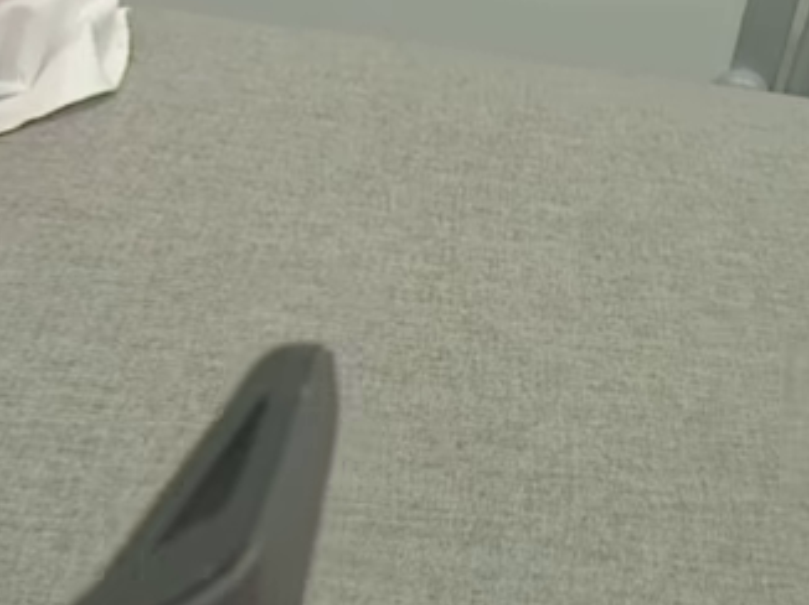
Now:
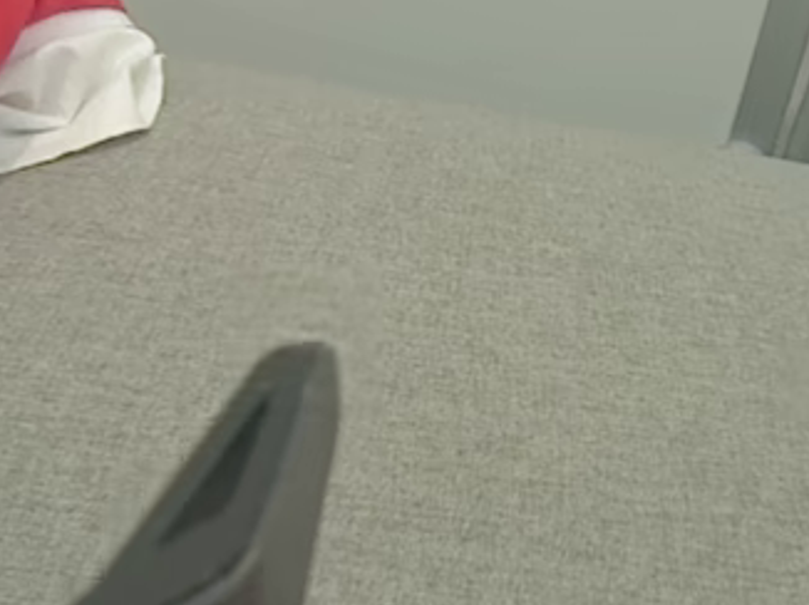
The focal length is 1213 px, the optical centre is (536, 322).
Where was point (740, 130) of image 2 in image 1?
[742, 57]
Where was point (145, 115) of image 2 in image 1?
[110, 75]
